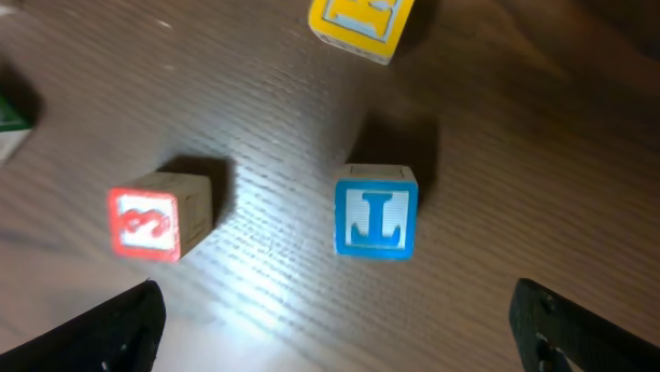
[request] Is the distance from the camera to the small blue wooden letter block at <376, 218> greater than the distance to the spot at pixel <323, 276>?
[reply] no
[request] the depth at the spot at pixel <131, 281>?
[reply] The spot at pixel <131, 281> sits about 18.6 cm away.
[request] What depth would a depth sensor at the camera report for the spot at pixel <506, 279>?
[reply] It's 15.9 cm away.
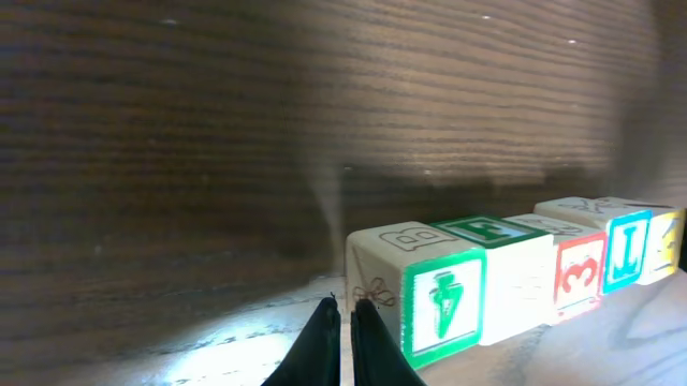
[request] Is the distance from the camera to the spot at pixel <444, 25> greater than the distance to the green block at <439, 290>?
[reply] yes
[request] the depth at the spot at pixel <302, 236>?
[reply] The spot at pixel <302, 236> sits about 10.5 cm away.
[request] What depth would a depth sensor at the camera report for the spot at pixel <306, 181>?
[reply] It's 10.3 cm away.
